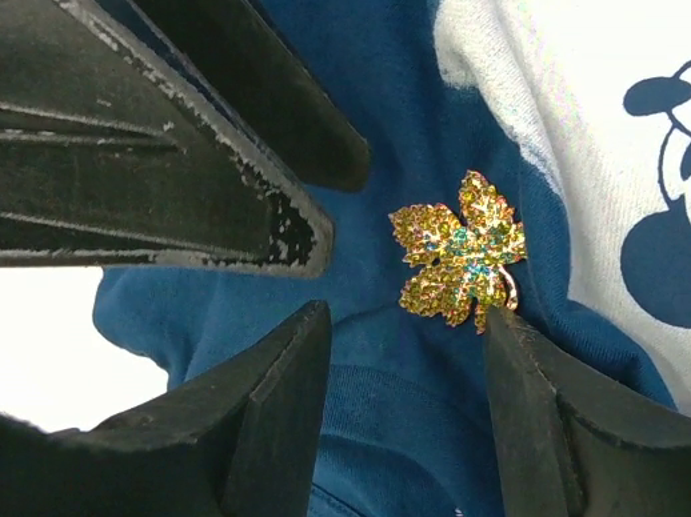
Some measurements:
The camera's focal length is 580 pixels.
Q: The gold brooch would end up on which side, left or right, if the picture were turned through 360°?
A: right
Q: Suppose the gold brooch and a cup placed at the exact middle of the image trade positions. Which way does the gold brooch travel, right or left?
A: left
